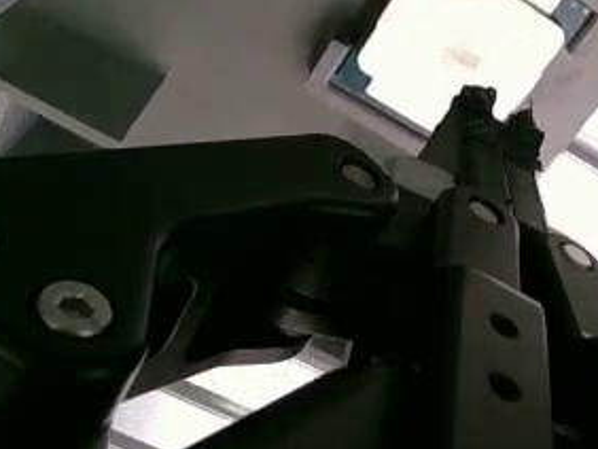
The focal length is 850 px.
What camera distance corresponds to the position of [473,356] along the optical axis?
0.276 feet

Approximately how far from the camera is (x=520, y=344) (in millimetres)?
90

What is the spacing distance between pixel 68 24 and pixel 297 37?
6.3cm

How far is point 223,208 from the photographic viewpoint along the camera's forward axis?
0.324ft

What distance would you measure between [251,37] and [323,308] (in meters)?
0.138

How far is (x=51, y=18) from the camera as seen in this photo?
24.0 cm

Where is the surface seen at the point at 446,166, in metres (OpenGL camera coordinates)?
(0.026, 0.010, -0.146)

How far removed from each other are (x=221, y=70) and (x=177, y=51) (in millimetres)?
13

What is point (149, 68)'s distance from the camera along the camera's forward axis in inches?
9.60

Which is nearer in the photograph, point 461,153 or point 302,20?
point 461,153

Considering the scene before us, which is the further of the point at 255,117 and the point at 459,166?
the point at 255,117

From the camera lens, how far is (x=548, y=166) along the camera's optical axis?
0.244m

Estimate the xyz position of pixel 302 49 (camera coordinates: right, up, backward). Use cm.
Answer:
(0.1, 4.8, -23.4)

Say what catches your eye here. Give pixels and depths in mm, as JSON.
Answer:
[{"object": "cpu", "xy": [450, 26], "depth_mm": 210}]

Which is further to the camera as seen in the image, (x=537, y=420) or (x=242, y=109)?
(x=242, y=109)

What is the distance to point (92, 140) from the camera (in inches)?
8.41

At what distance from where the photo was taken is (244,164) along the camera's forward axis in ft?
0.354
